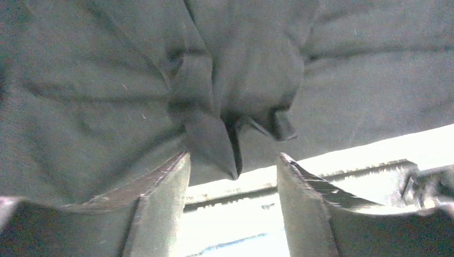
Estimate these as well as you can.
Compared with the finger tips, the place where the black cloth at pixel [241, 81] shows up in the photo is higher.
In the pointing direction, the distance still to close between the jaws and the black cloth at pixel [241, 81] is 8 centimetres.
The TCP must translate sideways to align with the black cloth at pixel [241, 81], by 1 centimetre to the right.
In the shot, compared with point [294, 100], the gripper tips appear lower.
